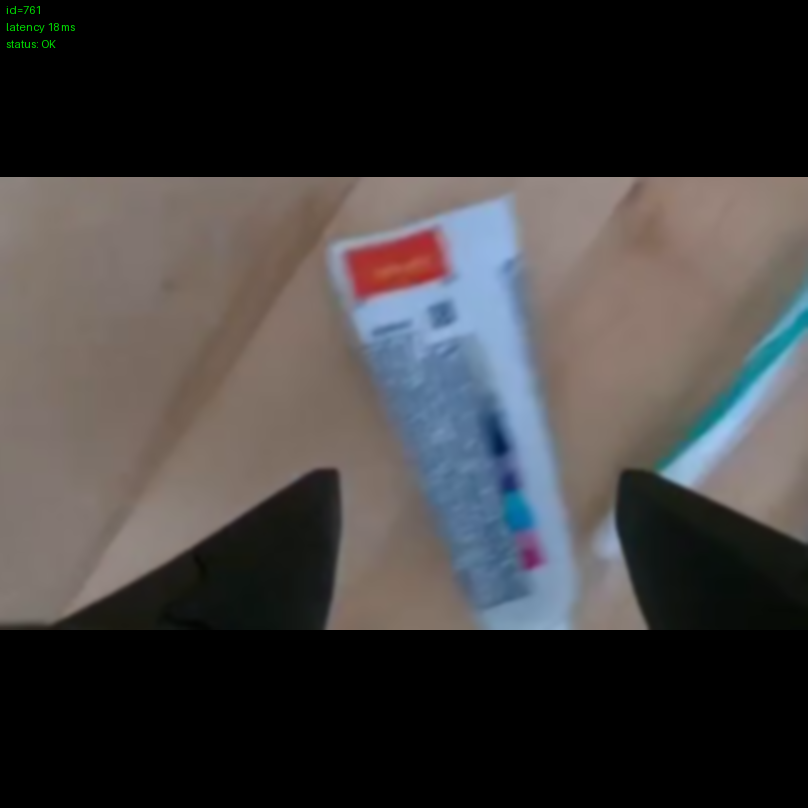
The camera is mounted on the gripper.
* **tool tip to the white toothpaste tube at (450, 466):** 0.017 m.
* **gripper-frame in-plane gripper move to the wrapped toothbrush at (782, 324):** 0.069 m to the right, then 0.020 m up.
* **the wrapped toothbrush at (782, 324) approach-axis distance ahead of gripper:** 0.043 m.
